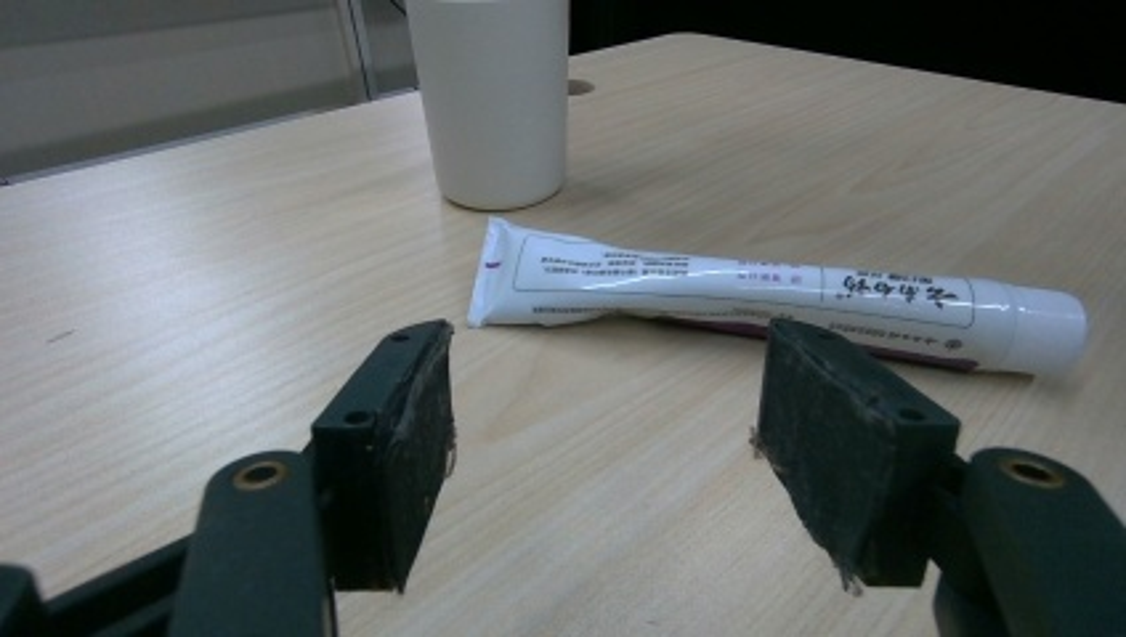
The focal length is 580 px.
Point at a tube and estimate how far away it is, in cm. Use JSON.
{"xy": [768, 290], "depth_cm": 18.3}
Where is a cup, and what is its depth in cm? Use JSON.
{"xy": [492, 102], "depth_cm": 25.6}
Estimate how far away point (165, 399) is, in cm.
18.7
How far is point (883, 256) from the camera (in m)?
0.248
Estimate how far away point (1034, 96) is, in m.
0.421
